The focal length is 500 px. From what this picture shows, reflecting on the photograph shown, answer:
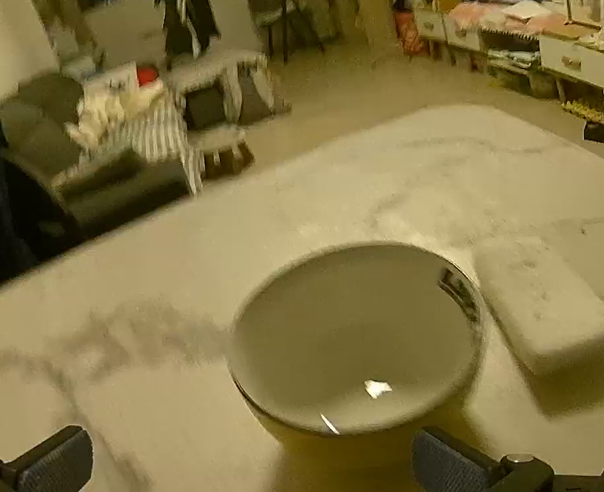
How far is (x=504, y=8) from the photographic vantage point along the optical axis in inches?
92.59

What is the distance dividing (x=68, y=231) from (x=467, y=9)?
8.488ft

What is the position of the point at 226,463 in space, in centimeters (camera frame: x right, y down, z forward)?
(-3.8, 11.1, 23.6)

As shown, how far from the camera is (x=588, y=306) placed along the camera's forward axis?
0.232m

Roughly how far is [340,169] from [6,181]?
0.765 meters

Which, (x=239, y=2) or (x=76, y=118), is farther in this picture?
(x=239, y=2)

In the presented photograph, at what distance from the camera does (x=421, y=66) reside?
3.187 meters

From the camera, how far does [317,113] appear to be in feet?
9.158

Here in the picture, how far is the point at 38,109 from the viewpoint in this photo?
2.064 m

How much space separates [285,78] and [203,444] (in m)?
3.637

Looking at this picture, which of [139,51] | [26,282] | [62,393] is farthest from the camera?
[139,51]

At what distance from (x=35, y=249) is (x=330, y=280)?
0.940m

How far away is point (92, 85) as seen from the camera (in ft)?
8.701

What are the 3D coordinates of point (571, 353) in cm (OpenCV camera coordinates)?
(13.5, 4.8, 21.6)

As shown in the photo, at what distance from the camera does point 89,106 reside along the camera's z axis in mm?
2150

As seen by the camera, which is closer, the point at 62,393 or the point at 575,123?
the point at 62,393

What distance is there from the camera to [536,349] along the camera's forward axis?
0.723 feet
